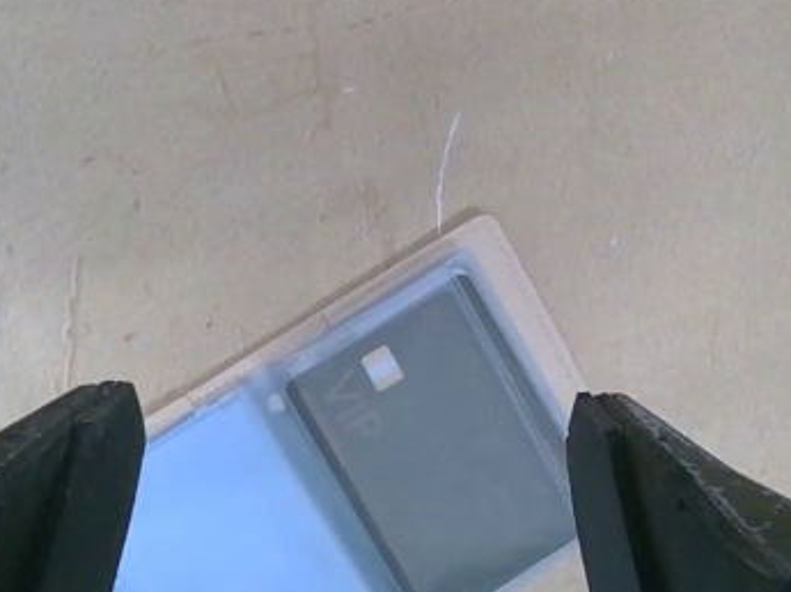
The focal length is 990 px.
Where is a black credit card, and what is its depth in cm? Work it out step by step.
Pixel: (434, 430)
Opposite edges: (354, 505), (538, 398)
Size in pixels = √((538 − 354)² + (505 − 398)²) = 213 px
Physical size ≈ 6.3 cm
Depth = focal length × physical size ÷ size in pixels = 990 × 6.3 ÷ 213 = 29.3 cm
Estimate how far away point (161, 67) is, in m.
0.273
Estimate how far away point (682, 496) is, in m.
0.098
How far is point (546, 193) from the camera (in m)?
0.305
